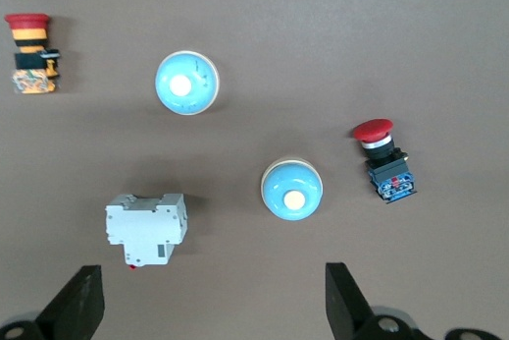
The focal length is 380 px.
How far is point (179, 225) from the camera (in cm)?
38.5
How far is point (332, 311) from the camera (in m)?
0.136
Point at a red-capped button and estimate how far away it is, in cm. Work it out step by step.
Pixel: (372, 131)
Endpoints: (356, 139), (390, 122)
Size in the image = √((390 − 356)² + (139 − 122)²) = 38 px
Actual size ≈ 3.6 cm
Depth = focal length × actual size ÷ size in the image = 380 × 3.6 ÷ 38 = 36.0 cm
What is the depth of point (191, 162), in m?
0.408
